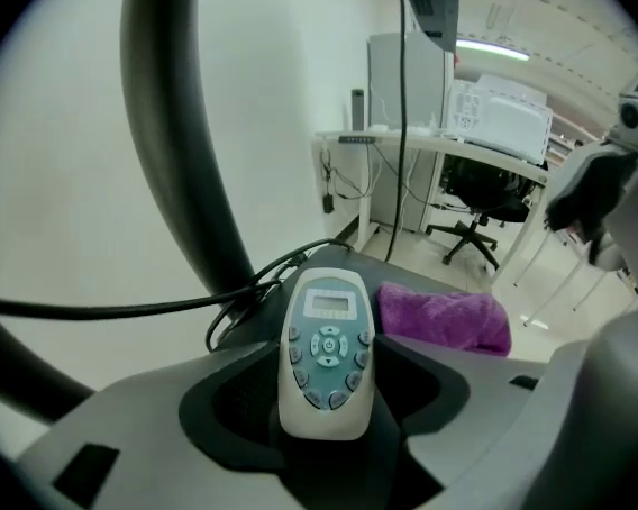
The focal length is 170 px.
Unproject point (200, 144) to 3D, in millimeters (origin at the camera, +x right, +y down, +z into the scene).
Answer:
(-71, -65, 79)

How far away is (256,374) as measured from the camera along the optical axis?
0.06m

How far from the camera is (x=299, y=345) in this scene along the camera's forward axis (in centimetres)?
8.7

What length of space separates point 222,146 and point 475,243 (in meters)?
1.57

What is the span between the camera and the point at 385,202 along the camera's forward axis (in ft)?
4.12

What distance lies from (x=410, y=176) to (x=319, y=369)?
1.33 m

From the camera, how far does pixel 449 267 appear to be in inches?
39.09

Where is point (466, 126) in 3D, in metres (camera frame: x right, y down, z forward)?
(0.604, -0.540, 0.455)

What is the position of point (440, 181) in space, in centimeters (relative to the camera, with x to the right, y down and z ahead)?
(90.5, -55.6, 103.6)

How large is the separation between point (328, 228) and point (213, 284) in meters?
0.92

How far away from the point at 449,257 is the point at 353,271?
120.6 centimetres

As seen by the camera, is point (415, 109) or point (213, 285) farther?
point (415, 109)

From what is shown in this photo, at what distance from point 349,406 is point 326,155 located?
2.858 ft

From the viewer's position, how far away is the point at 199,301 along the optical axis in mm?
84

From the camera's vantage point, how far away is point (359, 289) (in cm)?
11.2

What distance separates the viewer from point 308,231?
86.3 centimetres

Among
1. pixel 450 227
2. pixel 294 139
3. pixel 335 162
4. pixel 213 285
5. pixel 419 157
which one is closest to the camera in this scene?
pixel 213 285

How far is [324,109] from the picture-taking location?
0.65 meters

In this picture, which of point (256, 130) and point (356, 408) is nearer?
point (356, 408)

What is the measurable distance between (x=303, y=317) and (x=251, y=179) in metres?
0.54

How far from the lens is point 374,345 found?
86mm

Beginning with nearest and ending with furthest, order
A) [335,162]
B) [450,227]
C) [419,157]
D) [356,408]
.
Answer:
[356,408]
[335,162]
[419,157]
[450,227]

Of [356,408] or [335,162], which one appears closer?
[356,408]
